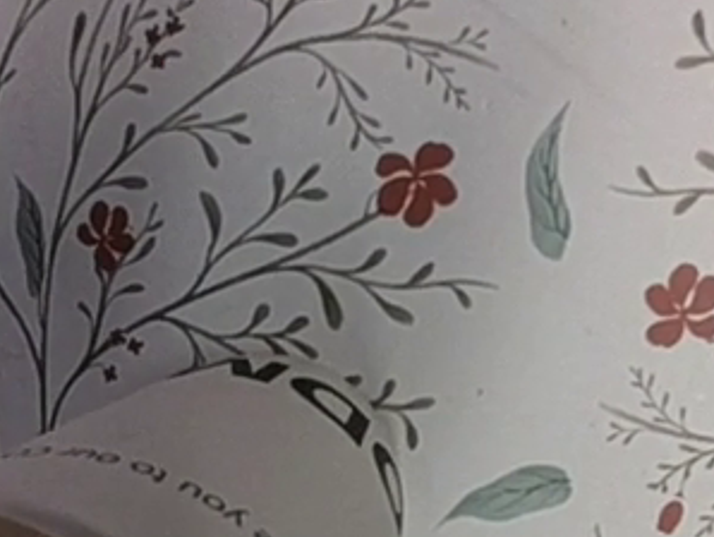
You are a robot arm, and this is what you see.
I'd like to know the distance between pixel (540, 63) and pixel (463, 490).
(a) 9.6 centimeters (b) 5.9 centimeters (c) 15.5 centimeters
a
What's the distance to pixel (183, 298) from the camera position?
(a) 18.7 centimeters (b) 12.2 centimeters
a
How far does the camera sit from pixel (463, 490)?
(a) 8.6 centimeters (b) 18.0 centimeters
b
